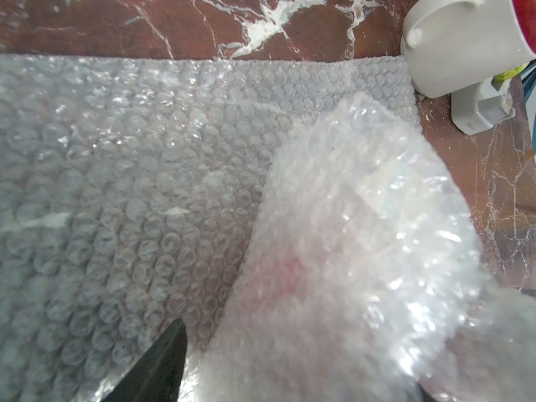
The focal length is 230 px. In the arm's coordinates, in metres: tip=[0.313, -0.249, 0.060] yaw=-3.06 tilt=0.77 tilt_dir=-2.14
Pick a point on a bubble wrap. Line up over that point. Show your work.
Bubble wrap: at (101, 163)
Going straight down, the gripper lands at: (225, 298)
Offset right in the image ~ -0.063 m
Offset up in the image ~ 0.065 m
Image right, in the arm's axes = (cos(yaw), sin(yaw)) = (cos(-3.06), sin(-3.06)) = (-0.997, -0.082)
Image up, in the arm's axes = (-sin(yaw), cos(yaw)) = (0.082, -0.997)
Move = offset right * image right + offset up * image up = -0.063 * (-0.997, -0.082) + 0.065 * (0.082, -0.997) = (0.068, -0.060) m
Goal = tip + move = (0.313, -0.249) + (0.068, -0.060) = (0.381, -0.309) m
Distance to move = sqrt(0.068**2 + (-0.060)**2) = 0.091 m
Lined up to begin with (within 0.02 m)? 0.091 >= 0.02, so no
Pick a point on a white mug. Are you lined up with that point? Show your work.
White mug: at (472, 30)
Going straight down, the gripper lands at: (225, 298)
Offset right in the image ~ 0.182 m
Offset up in the image ~ 0.185 m
Image right, in the arm's axes = (cos(yaw), sin(yaw)) = (cos(-3.06), sin(-3.06)) = (-0.997, -0.082)
Image up, in the arm's axes = (-sin(yaw), cos(yaw)) = (0.082, -0.997)
Move = offset right * image right + offset up * image up = 0.182 * (-0.997, -0.082) + 0.185 * (0.082, -0.997) = (-0.166, -0.199) m
Goal = tip + move = (0.313, -0.249) + (-0.166, -0.199) = (0.147, -0.448) m
Distance to move = sqrt((-0.166)**2 + (-0.199)**2) = 0.259 m
Lined up (within 0.02 m)? 0.259 >= 0.02, so no
